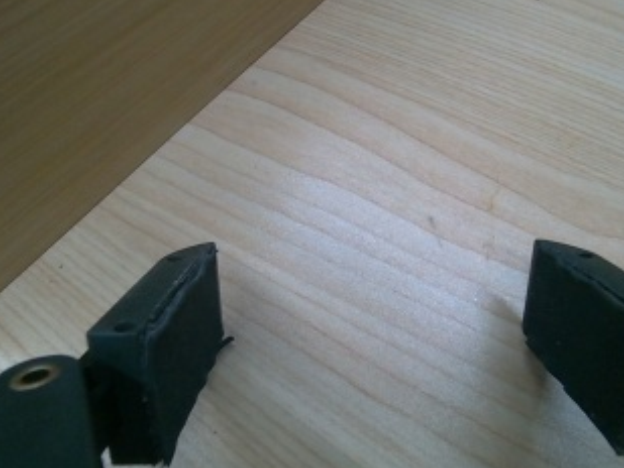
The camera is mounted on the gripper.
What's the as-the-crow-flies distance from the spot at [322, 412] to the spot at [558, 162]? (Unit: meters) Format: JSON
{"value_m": 0.098}

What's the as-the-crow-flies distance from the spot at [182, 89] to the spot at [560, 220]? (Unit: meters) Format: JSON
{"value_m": 0.113}

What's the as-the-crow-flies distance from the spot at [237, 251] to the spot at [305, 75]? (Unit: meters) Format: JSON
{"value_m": 0.069}

